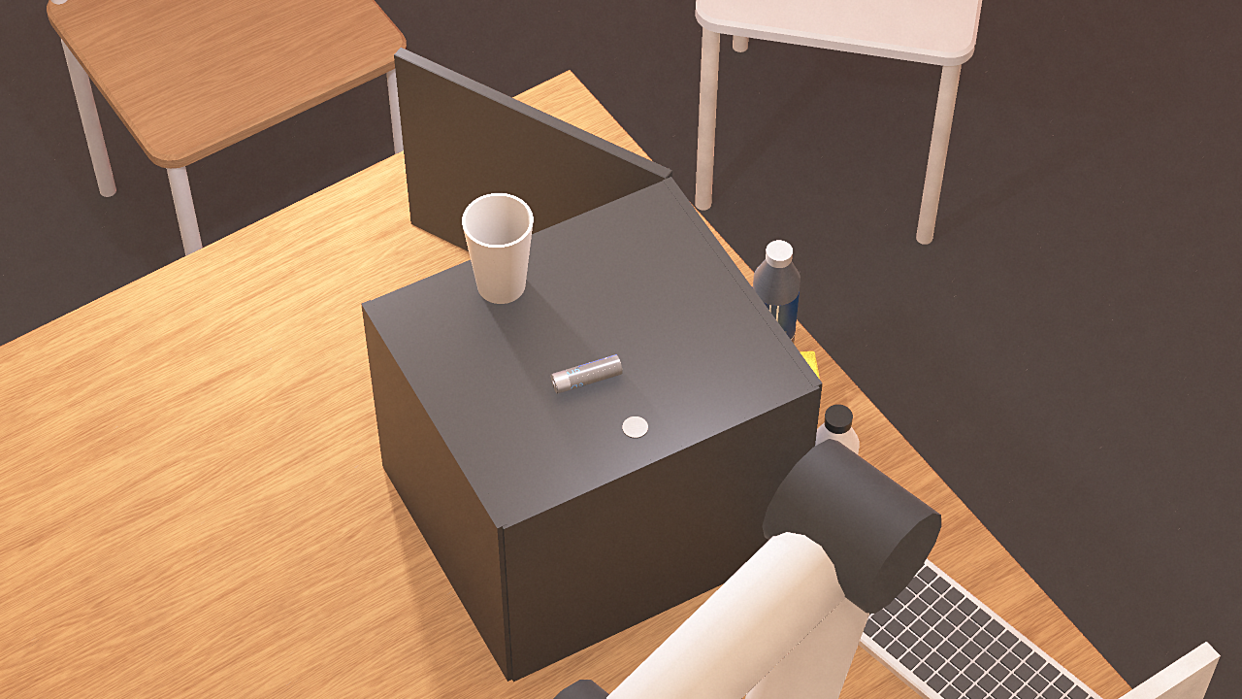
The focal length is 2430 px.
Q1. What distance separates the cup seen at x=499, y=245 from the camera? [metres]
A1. 2.52

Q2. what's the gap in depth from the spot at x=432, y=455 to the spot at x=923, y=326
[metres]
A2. 1.50

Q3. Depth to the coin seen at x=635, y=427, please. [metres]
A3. 2.42

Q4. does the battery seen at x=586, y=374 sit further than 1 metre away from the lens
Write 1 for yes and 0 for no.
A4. 1

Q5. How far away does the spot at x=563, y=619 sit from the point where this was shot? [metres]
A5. 2.54

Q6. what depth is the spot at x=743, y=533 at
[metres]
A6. 2.60

